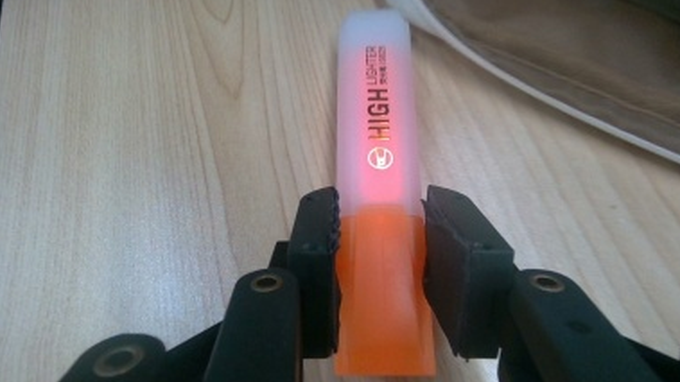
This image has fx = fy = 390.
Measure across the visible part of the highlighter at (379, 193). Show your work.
Real size ≈ 1.9 cm
Endpoints: (340, 193), (418, 193)
Size in the image = 418 - 340 = 78 px
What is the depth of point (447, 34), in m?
0.135
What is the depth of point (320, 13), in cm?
15.9
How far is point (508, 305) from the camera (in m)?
0.068
